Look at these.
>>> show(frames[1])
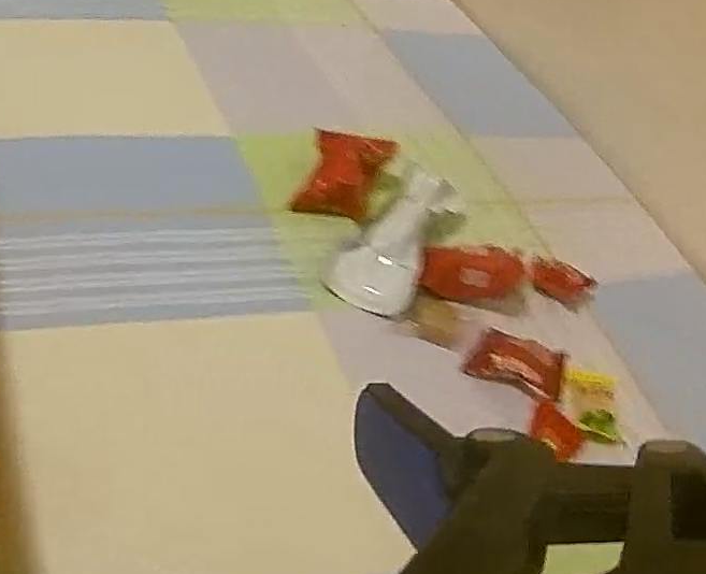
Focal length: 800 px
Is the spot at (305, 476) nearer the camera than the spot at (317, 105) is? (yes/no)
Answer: yes
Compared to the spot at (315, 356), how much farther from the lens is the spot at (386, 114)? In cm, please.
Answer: 17.8cm
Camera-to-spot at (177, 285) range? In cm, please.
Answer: 40.2cm
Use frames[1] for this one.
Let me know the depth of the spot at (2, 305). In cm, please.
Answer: 35.7cm
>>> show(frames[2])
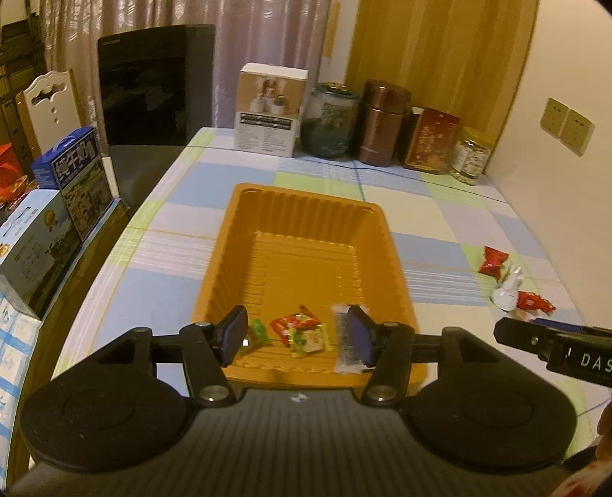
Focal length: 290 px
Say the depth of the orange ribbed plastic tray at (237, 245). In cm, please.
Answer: 34.8cm
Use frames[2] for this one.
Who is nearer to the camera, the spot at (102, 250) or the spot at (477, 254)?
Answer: the spot at (477, 254)
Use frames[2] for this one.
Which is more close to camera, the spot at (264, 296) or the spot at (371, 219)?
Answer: the spot at (264, 296)
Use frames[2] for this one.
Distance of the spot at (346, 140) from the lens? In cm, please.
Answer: 62.2cm
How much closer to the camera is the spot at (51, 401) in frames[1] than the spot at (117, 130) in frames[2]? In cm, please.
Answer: 41.5cm
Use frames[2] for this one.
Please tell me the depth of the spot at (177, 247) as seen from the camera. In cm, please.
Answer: 37.8cm
